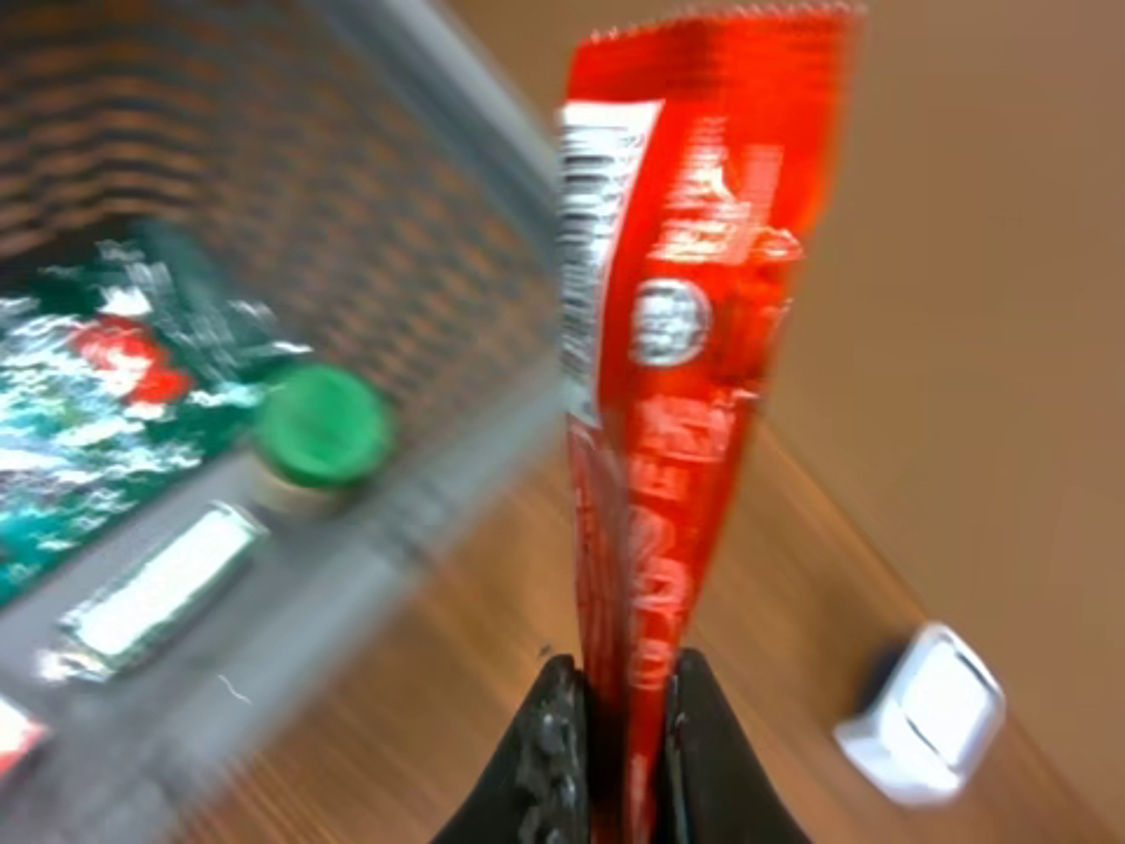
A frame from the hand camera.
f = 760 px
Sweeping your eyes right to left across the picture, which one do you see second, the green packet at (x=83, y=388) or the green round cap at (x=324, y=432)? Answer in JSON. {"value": "the green packet"}
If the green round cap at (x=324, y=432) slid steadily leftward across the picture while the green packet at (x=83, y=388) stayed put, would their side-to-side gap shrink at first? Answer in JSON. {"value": "yes"}
